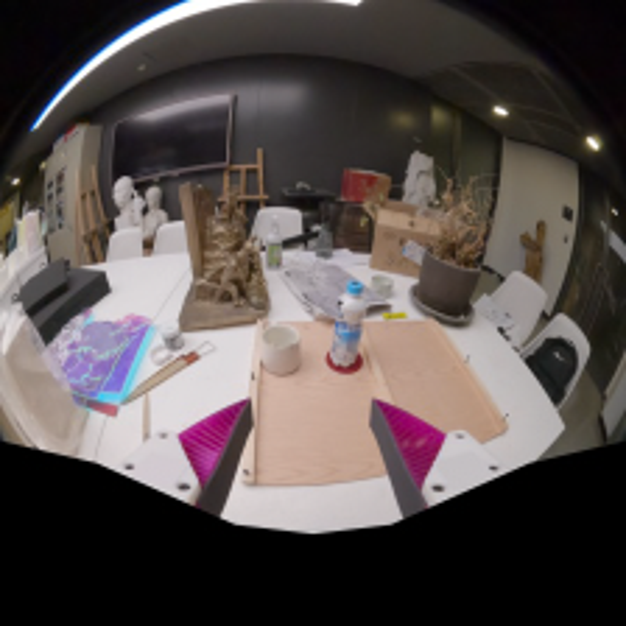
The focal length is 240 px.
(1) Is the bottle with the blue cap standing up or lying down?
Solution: Standing upright.
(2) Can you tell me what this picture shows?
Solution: A gripper with magenta fingers reaches over a white table holding a wooden board, a cup, a water bottle, a sculpture and a potted dried plant, in a room with easels, white busts and a wall-mounted screen.
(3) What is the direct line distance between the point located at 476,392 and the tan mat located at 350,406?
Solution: 33.9 cm.
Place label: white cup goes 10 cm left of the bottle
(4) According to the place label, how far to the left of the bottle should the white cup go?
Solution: The label says the white cup should go 10 cm left of the bottle.
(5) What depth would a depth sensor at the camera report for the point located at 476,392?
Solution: 49.5 cm.
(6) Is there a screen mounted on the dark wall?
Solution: Yes, there is.
